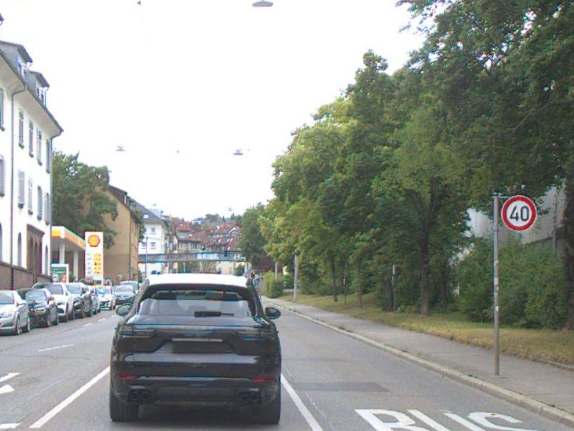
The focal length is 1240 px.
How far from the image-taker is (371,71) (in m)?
44.5

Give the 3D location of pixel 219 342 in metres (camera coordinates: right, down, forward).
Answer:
(-0.71, 1.29, 13.20)

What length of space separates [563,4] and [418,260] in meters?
23.5

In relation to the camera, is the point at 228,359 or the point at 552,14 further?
the point at 552,14

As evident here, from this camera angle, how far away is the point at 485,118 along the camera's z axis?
2557 centimetres

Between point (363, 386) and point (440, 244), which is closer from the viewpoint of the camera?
point (363, 386)

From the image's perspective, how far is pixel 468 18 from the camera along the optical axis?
26.3m

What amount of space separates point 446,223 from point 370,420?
39066mm

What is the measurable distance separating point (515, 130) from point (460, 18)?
2711 mm

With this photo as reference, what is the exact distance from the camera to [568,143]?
2553cm

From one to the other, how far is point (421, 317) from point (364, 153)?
20.9 feet

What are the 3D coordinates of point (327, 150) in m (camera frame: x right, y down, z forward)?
(1.80, -2.75, 55.47)

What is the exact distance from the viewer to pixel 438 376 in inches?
898

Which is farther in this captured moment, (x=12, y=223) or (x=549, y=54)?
(x=12, y=223)

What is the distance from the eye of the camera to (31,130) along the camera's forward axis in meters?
69.9

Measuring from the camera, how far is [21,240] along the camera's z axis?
6661cm

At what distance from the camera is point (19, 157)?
6538 cm

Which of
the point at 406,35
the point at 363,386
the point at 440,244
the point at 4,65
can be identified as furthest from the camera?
the point at 4,65

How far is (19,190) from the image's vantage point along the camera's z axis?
2571 inches

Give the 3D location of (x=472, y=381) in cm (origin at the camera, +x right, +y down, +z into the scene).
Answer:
(314, 267, 2095)

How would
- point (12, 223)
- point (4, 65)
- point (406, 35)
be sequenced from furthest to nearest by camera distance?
point (12, 223)
point (4, 65)
point (406, 35)

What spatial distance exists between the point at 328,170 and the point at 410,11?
30341 millimetres

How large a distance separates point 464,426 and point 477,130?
36.8 ft
